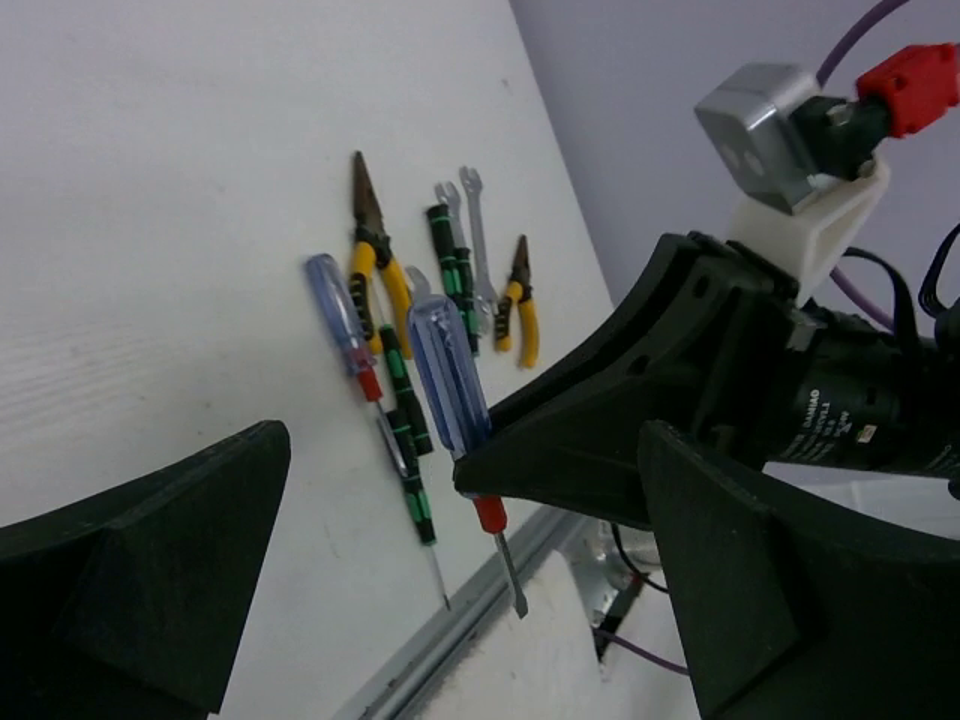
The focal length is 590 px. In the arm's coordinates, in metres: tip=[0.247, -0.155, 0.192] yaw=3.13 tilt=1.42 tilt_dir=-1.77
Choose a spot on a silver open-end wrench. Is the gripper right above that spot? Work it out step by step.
Silver open-end wrench: pixel (485, 291)
Going straight down, the gripper lands at: (136, 527)
Gap right in the picture ≈ 0.249 m
Gap up in the picture ≈ 0.252 m
Picture right, in the arm's axes = (cos(yaw), sin(yaw)) = (cos(3.13), sin(3.13)) = (-1.000, 0.012)
Picture up, in the arm's axes = (-sin(yaw), cos(yaw)) = (-0.012, -1.000)
Move = gap right * picture right + gap up * picture up = 0.249 * (-1.000, 0.012) + 0.252 * (-0.012, -1.000) = (-0.252, -0.249) m
Goal = tip + move = (0.247, -0.155) + (-0.252, -0.249) = (-0.005, -0.404) m
Distance to move = sqrt((-0.252)^2 + (-0.249)^2) = 0.354 m
Lined up (within 0.02 m)? 0.354 >= 0.02, so no
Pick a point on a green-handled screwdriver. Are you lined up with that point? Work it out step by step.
Green-handled screwdriver: pixel (417, 506)
Going straight down, the gripper lands at: (136, 527)
Gap right in the picture ≈ 0.175 m
Gap up in the picture ≈ 0.040 m
Picture right, in the arm's axes = (cos(yaw), sin(yaw)) = (cos(3.13), sin(3.13)) = (-1.000, 0.012)
Picture up, in the arm's axes = (-sin(yaw), cos(yaw)) = (-0.012, -1.000)
Move = gap right * picture right + gap up * picture up = 0.175 * (-1.000, 0.012) + 0.040 * (-0.012, -1.000) = (-0.175, -0.038) m
Goal = tip + move = (0.247, -0.155) + (-0.175, -0.038) = (0.072, -0.193) m
Distance to move = sqrt((-0.175)^2 + (-0.038)^2) = 0.179 m
Lined up (within 0.02 m)? 0.179 >= 0.02, so no
